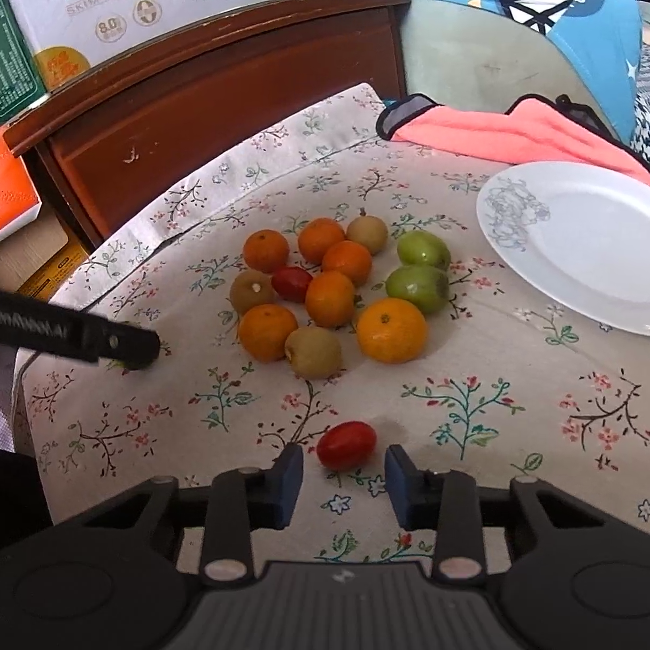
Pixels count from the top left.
I'm wondering whether the red tomato @ (346,447) is less wide than 1 centimeter. True or false? Answer: false
What distance is the white plate from the camera at? Use centimetres. Answer: 23.2 centimeters
Range to the red tomato @ (346,447)? Use centimetres. Answer: 16.9 centimeters
Say how far the white plate @ (601,242) is from the red tomato @ (346,447). Use centimetres. Answer: 22.9 centimeters
